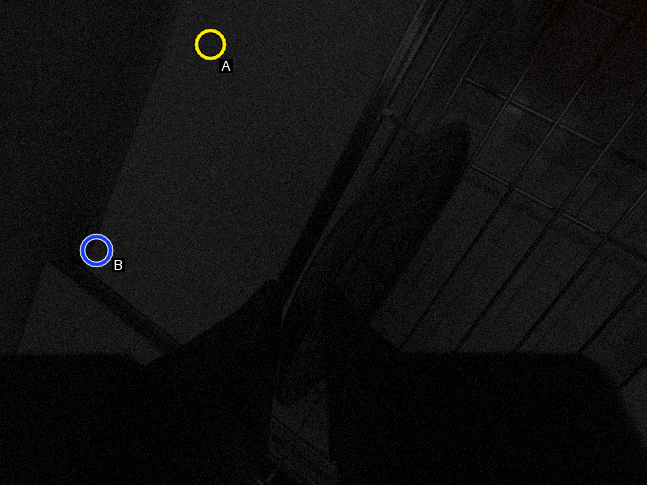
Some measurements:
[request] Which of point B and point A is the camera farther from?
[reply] point B
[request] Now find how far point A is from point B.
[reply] 21.8 cm
